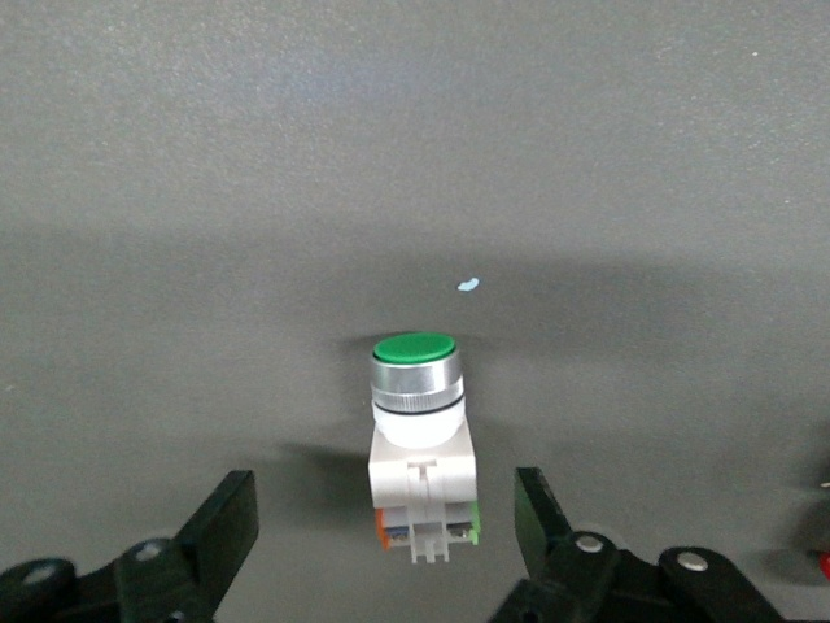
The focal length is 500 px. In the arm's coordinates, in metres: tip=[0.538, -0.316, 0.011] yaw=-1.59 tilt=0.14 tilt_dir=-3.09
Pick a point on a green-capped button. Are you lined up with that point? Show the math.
Green-capped button: pixel (407, 349)
Going straight down, the gripper lands at: (387, 507)
Gap right in the image ≈ 0.009 m
Gap up in the image ≈ 0.054 m
Image right, in the arm's axes = (cos(yaw), sin(yaw)) = (cos(-1.59), sin(-1.59)) = (-0.019, -1.000)
Image up, in the arm's axes = (-sin(yaw), cos(yaw)) = (1.000, -0.019)
Move = gap right * image right + gap up * image up = 0.009 * (-0.019, -1.000) + 0.054 * (1.000, -0.019) = (0.054, -0.010) m
New position = tip + move = (0.538, -0.316) + (0.054, -0.010) = (0.592, -0.326) m
Distance to move = sqrt(0.054^2 + (-0.010)^2) = 0.055 m
Lined up (within 0.02 m)? 0.055 >= 0.02, so no
